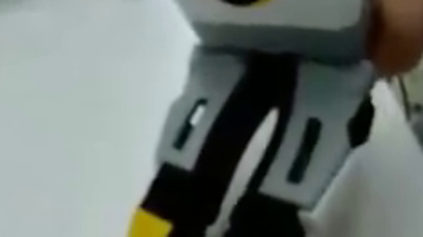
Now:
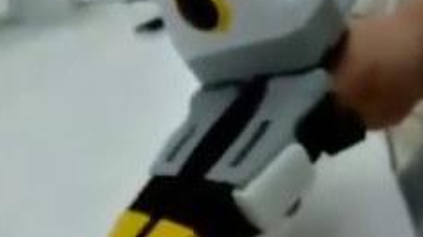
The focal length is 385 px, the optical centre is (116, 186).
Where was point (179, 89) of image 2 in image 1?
[176, 50]
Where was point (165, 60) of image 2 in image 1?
[157, 20]
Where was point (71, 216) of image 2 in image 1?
[69, 183]
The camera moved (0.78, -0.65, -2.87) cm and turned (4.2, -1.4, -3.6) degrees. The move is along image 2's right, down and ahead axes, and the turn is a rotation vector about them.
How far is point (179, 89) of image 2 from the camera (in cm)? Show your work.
Match in image 1: (176, 50)
Lens distortion: too large to triangulate
Depth: about 41.0 cm
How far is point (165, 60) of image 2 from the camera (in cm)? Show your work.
Match in image 1: (157, 20)
Lens distortion: too large to triangulate
Depth: about 49.0 cm
